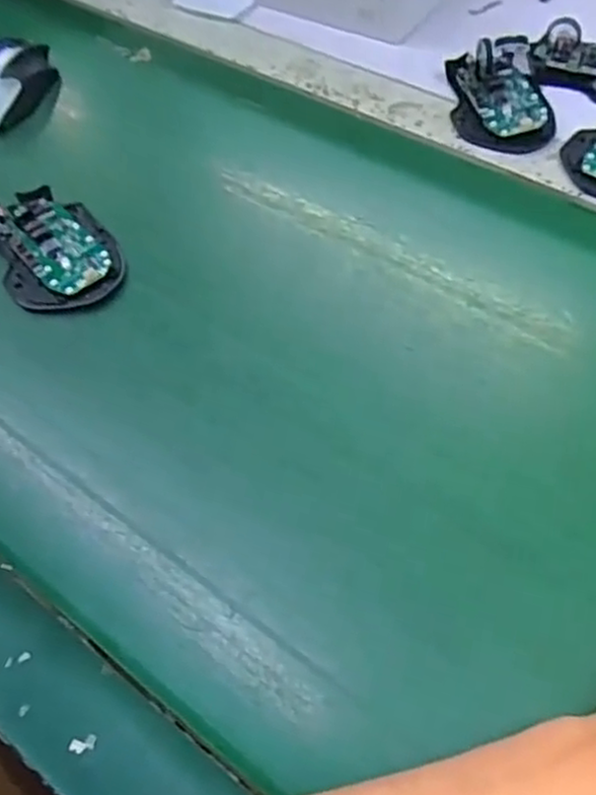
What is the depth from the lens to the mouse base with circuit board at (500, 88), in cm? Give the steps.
Edge pixels: (507, 38), (507, 153)
Real size across the line of sight ~ 8.8 cm
Size in pixels = 153 - 38 = 115 px
Focal length ~ 720 px
Depth = focal length * real size / size in pixels = 720 * 8.8 / 115 = 55.1 cm
